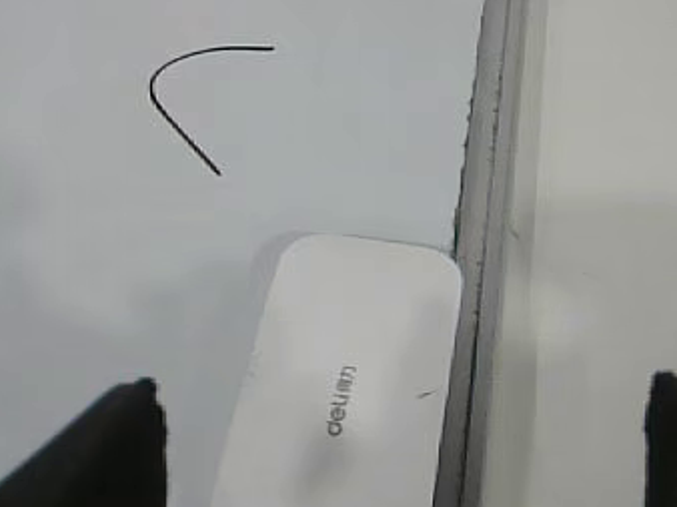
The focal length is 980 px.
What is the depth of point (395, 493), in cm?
27.5
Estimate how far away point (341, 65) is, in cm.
41.6
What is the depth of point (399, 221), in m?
0.367
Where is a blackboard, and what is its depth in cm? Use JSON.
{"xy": [69, 193], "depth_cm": 37.4}
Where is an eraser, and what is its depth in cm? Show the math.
Location: (331, 441)
Endpoints: (229, 429), (437, 463)
Size in the image = √((437 - 229)² + (463 - 429)²) = 211 px
Actual size ≈ 6.0 cm
Distance = focal length × actual size / size in the image = 980 × 6.0 / 211 = 27.9 cm
